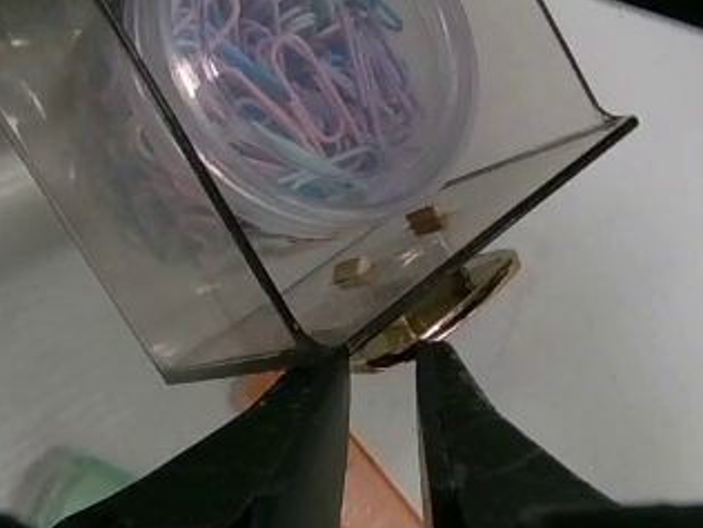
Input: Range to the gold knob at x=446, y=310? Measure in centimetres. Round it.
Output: About 15 cm from the camera.
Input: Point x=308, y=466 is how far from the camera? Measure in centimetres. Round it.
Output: It's 11 cm away.
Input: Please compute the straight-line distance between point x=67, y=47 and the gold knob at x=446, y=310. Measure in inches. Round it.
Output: Best guess: 3 in.
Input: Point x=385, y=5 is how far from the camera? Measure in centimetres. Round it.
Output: It's roughly 15 cm from the lens.
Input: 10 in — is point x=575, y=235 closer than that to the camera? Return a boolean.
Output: False
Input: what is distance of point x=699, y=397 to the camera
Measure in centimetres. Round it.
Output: 36 cm.
